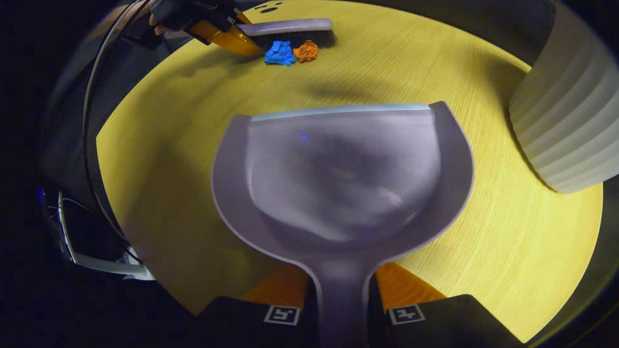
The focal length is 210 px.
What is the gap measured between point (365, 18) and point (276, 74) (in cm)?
25.8

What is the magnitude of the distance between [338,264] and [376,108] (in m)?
0.140

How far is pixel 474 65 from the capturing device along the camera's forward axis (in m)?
0.192

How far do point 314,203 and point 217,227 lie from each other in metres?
0.105

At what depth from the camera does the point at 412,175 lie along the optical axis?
0.474 ft

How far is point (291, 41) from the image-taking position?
24.8 cm

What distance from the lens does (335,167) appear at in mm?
163

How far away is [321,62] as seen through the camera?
23.9 centimetres

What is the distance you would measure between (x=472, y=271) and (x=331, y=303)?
0.123 m

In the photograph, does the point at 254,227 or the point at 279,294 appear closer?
the point at 279,294

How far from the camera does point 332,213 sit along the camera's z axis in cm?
15.1

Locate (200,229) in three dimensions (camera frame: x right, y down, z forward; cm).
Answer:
(-11.6, 6.6, 18.5)

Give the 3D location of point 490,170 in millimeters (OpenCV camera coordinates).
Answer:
(170, -2, 136)

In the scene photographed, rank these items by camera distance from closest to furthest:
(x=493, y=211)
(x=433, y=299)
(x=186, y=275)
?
(x=433, y=299) < (x=493, y=211) < (x=186, y=275)

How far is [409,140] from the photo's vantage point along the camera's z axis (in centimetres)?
15.0

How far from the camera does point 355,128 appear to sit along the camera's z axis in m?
0.163

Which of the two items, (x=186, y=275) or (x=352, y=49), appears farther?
(x=352, y=49)

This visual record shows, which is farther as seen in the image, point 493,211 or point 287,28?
point 287,28

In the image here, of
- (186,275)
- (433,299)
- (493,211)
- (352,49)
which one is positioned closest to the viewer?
(433,299)

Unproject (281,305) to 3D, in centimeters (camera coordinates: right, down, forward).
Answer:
(-1.7, 7.3, 8.0)

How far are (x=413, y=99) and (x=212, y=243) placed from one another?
27.1 cm

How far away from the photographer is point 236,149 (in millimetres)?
173
